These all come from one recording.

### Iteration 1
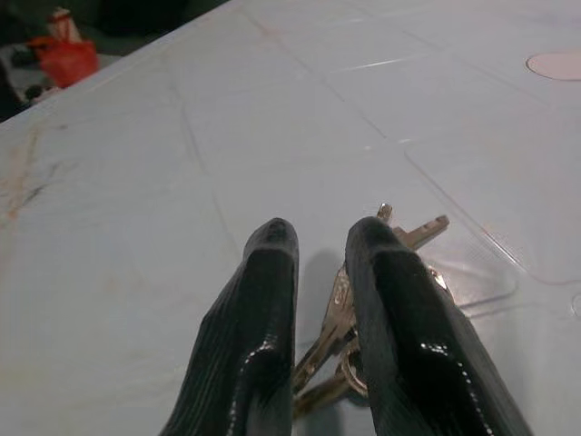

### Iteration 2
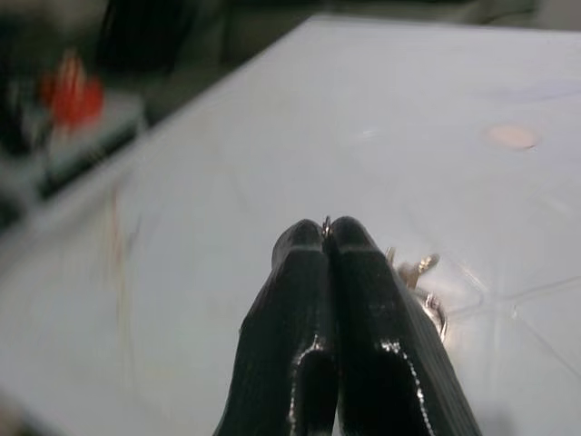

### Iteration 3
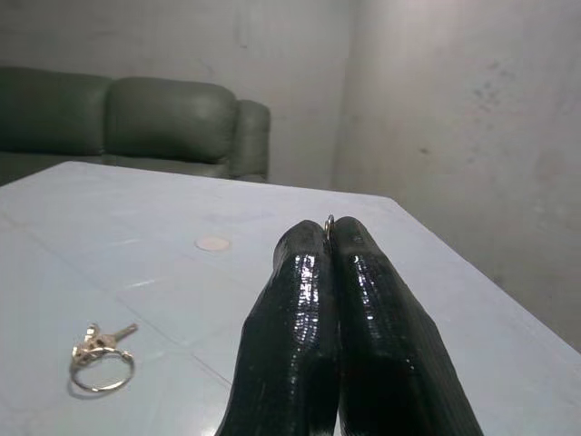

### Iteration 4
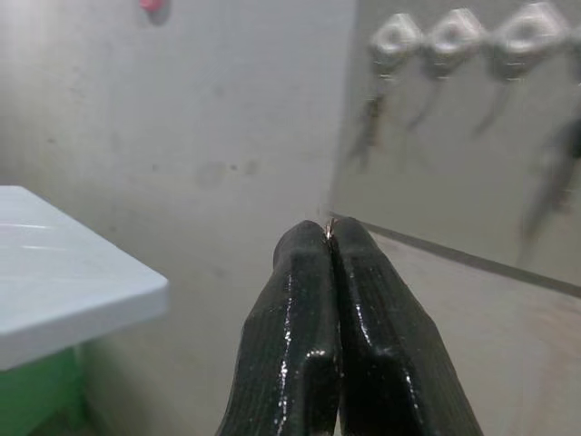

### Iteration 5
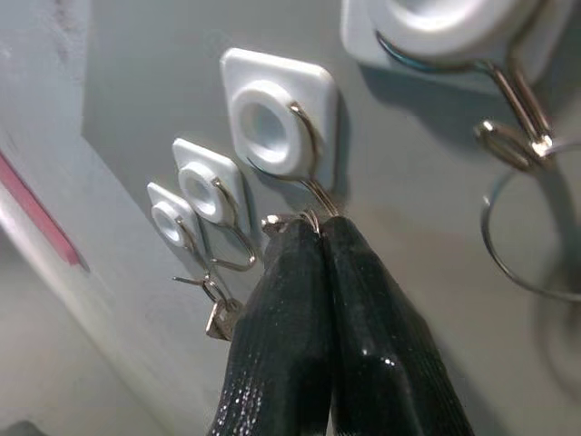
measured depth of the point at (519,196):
74 mm
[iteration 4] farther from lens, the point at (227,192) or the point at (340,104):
The point at (227,192)
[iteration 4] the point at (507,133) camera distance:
320 mm
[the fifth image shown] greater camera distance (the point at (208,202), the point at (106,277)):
The point at (106,277)
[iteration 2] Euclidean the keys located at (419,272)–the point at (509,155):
176 mm
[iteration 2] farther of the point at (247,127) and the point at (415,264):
The point at (247,127)
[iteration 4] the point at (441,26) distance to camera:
342 mm
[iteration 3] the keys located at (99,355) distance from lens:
280 mm
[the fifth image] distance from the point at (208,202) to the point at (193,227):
39 mm
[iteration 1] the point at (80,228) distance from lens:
193 mm
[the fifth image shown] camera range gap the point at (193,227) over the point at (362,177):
95 mm
